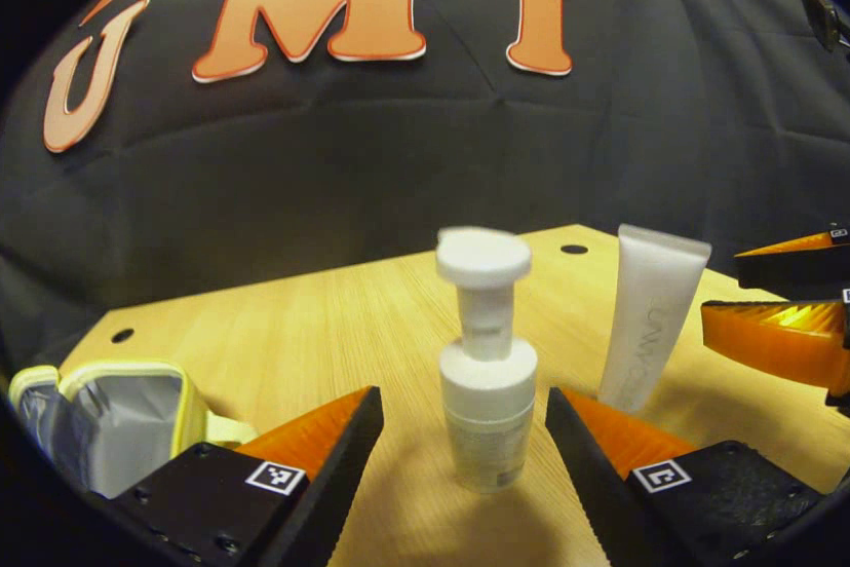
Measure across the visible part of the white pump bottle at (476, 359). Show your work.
Real size ≈ 4.0 cm
Opposite edges: (439, 360), (537, 358)
Size in pixels = √((537 - 439)² + (360 - 358)²) = 98 px
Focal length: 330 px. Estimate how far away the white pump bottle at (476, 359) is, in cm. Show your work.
Distance = focal length × real size / size in pixels = 330 × 4.0 / 98 = 13.5 cm
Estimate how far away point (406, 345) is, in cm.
36.5
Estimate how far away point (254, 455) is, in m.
0.071
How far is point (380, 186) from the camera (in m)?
0.550
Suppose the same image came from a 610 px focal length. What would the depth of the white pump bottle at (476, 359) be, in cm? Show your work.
Distance = focal length × real size / size in pixels = 610 × 4.0 / 98 = 24.9 cm
